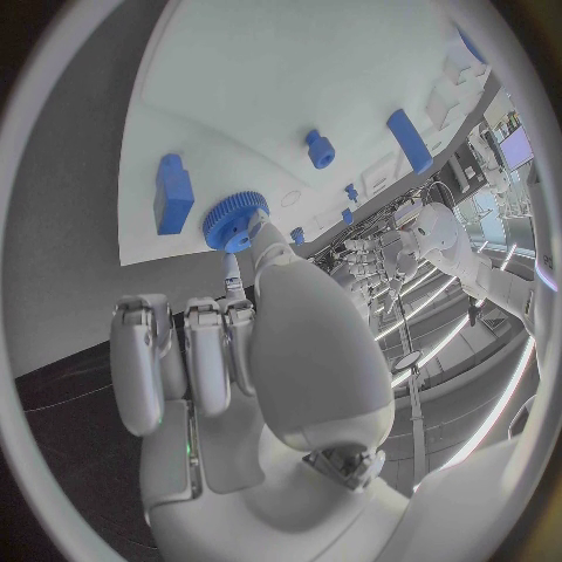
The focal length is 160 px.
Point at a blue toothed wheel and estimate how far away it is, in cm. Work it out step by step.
Pixel: (233, 221)
Edge pixels: (215, 249), (251, 191)
Size in the image = sqrt((251 - 215)**2 + (249 - 191)**2) = 68 px
Real size ~ 5.0 cm
Distance from the camera = focal length * real size / size in the image = 160 * 5.0 / 68 = 11.8 cm
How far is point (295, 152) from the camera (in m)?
0.079
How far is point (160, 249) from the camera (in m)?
0.114
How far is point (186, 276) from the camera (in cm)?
20.9
